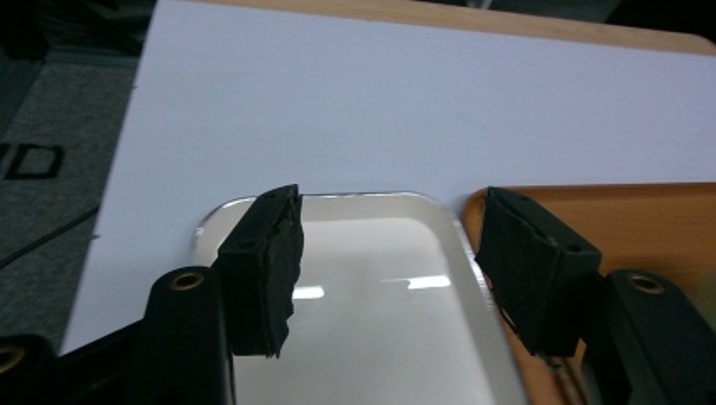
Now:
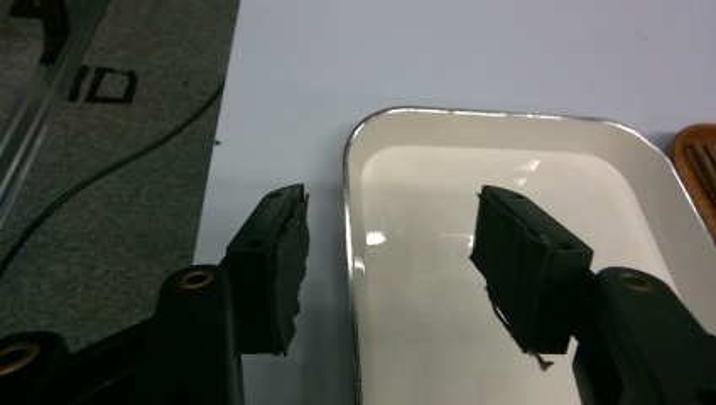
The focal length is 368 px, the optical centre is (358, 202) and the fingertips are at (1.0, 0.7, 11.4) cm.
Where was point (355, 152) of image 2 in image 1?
[204, 241]
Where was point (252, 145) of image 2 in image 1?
[129, 237]
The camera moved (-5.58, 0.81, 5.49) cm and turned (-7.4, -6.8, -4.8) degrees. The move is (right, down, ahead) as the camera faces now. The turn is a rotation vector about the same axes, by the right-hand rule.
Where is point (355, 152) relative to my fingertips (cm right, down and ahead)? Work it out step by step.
Same point in image 1: (204, 241)
Lens distortion: small
With the camera's turn undone = (204, 241) rotated by (7.4, 6.8, 4.8) degrees = (253, 182)
Shift in x = 253 − 355 = -102 px
Pixels from centre = 253 − 358 = -105 px
Depth = (focal length × move right − pixels from centre × move ahead) ÷ shift = (368 × (-5.58) − (-105) × 5.49) ÷ (-102) = (-2053.44 − (-576.45)) ÷ (-102) = -1476.99 ÷ (-102) = 14.5 cm
Right of the camera = (x − centre x) × depth ÷ focal length = (355 − 358) × 14.5 ÷ 368 = -0.1 cm
Down from the camera = (y − centre y) × depth ÷ focal length = (152 − 202) × 14.5 ÷ 368 = -2.0 cm
From the fingertips = (right, down, depth) − fingertips = (-0.1, -2.0, 14.5) − (1.0, 0.7, 11.4) = (-1.1, -2.7, 3.1) cm
Would the fingertips close on that exact spot? no
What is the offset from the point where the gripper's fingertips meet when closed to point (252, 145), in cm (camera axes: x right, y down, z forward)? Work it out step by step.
Same point in image 1: (129, 237)
Lens distortion: small
With the camera's turn undone = (129, 237) rotated by (7.4, 6.8, 4.8) degrees = (186, 172)
Shift in x = 186 − 252 = -66 px
Pixels from centre = 186 − 358 = -172 px
Depth = (focal length × move right − pixels from centre × move ahead) ÷ shift = (368 × (-5.58) − (-172) × 5.49) ÷ (-66) = (-2053.44 − (-944.28)) ÷ (-66) = -1109.16 ÷ (-66) = 16.8 cm
Right of the camera = (x − centre x) × depth ÷ focal length = (252 − 358) × 16.8 ÷ 368 = -4.8 cm
Down from the camera = (y − centre y) × depth ÷ focal length = (145 − 202) × 16.8 ÷ 368 = -2.6 cm
From the fingertips = (right, down, depth) − fingertips = (-4.8, -2.6, 16.8) − (1.0, 0.7, 11.4) = (-5.8, -3.3, 5.4) cm
Would the fingertips close on that exact spot? no
